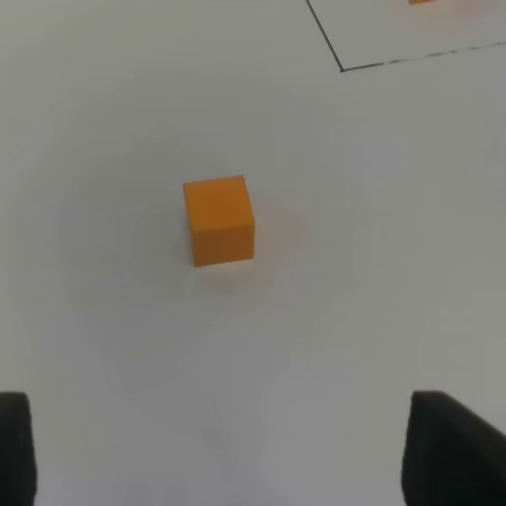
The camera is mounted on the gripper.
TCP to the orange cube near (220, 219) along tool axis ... 0.250 m.
